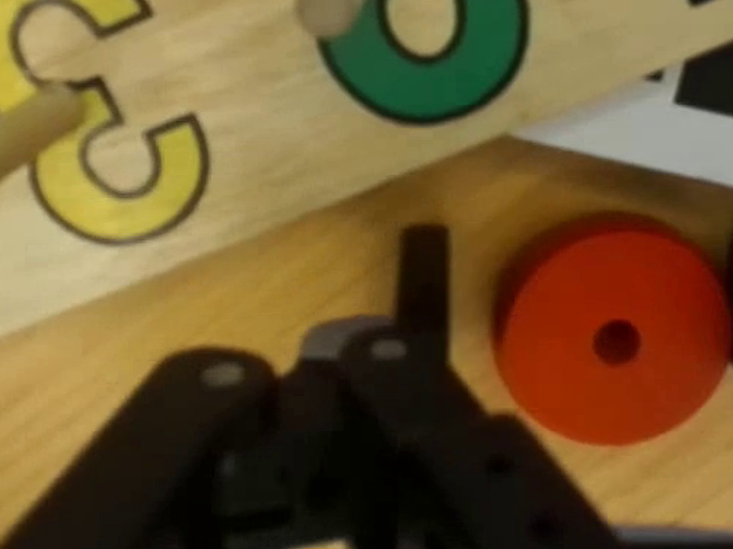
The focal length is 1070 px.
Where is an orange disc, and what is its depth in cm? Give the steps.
Pixel: (614, 324)
Opposite edges: (496, 330), (732, 330)
Size in pixels = 732 - 496 = 236 px
Real size ≈ 3.6 cm
Depth = focal length * real size / size in pixels = 1070 * 3.6 / 236 = 16.3 cm
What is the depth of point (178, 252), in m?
0.14
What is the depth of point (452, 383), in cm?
11.8
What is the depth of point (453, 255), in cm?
16.7
